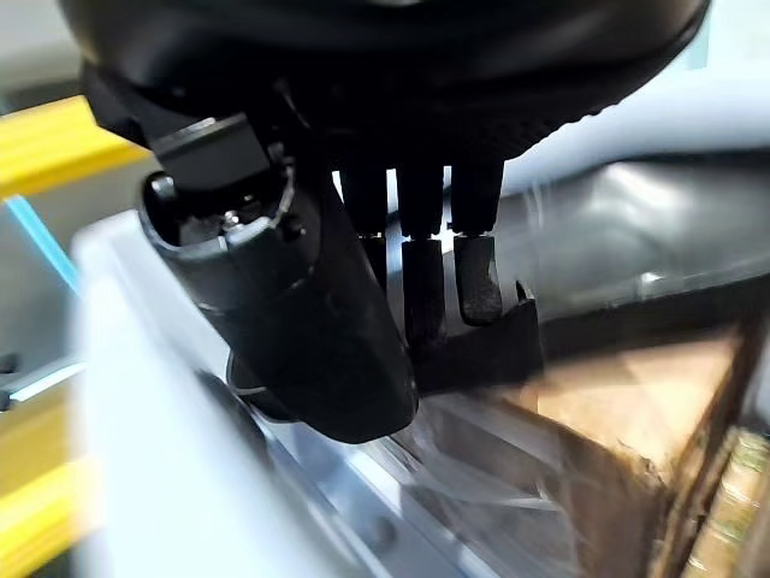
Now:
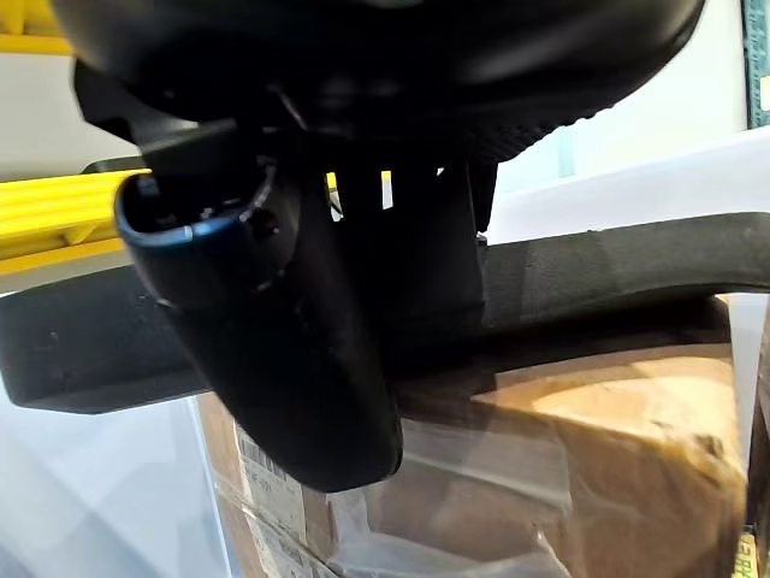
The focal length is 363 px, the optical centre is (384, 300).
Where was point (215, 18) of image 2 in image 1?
on the gripper
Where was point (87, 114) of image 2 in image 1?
on the gripper
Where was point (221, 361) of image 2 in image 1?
on the gripper
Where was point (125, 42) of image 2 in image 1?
on the gripper
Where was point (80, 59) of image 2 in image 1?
on the gripper
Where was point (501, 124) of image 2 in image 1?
on the gripper
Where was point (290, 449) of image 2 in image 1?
on the gripper
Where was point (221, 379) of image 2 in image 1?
on the gripper
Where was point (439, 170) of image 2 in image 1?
on the gripper
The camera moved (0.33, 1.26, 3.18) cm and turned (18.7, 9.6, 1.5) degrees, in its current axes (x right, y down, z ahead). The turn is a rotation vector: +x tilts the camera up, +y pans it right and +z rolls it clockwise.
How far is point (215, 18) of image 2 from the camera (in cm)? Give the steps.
Same point in image 1: it moves with the camera, so can't triangulate
Depth by eye ≈ 4.2 cm
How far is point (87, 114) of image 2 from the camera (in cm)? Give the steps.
Same point in image 1: it moves with the camera, so can't triangulate
Depth by eye ≈ 5.1 cm
